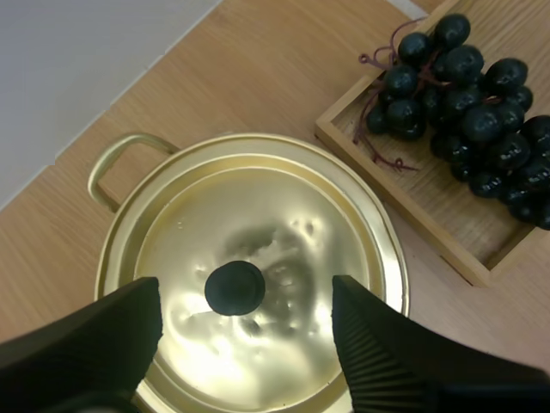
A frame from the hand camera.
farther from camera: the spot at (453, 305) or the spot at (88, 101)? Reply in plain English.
The farther one is the spot at (88, 101).
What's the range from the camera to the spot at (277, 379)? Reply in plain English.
The spot at (277, 379) sits about 17 cm away.
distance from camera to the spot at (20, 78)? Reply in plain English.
Close to 31 cm.
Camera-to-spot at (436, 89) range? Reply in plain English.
I'd estimate 21 cm.
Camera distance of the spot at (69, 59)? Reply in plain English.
About 30 cm.
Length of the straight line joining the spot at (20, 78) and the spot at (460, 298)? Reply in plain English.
It comes to 42 cm.
